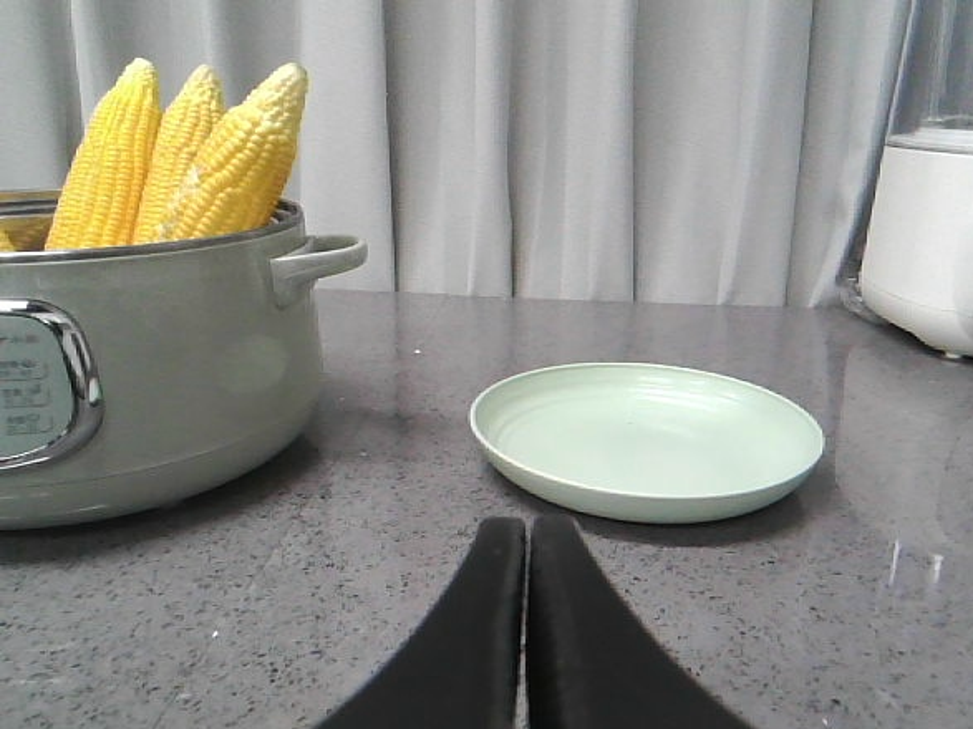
(1) Which way — left or right — should the gripper slide to line up with the white plate near (x=638, y=443)?
Solution: right
(2) In the photo, is the pot near (x=159, y=363) right or left of the white plate near (x=638, y=443)?
Solution: left
(3) Along the gripper's pointing axis, does a displacement of 0.1m bring the fingertips beyond the plane level with the pot near (x=159, y=363)? Reply YES or NO.
Solution: NO
